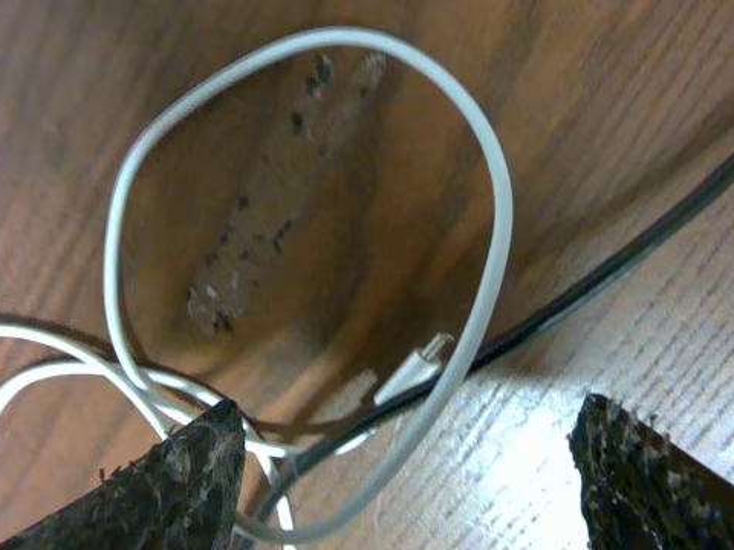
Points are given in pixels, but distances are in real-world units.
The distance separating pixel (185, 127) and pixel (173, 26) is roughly 1.0 inches.
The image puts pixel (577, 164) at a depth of 4.5 inches.
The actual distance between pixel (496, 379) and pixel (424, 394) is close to 0.7 inches.
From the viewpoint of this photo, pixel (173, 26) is 5.1 inches away.
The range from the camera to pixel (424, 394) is 5.0 inches.
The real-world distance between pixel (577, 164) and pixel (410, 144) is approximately 1.6 inches.
